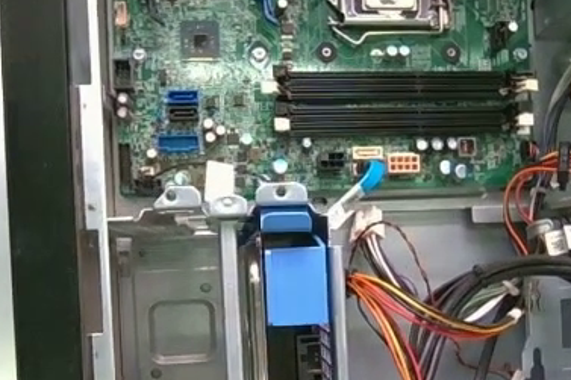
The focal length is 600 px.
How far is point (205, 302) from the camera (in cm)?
35.5
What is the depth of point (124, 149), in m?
0.330
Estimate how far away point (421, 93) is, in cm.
35.1
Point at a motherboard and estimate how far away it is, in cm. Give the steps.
Pixel: (311, 31)
Edge pixels: (113, 40), (528, 37)
Size in the image = sqrt((528 - 113)^2 + (40 - 37)^2) = 415 px
Physical size: about 24.7 cm
Depth = focal length * physical size / size in the image = 600 * 24.7 / 415 = 35.7 cm
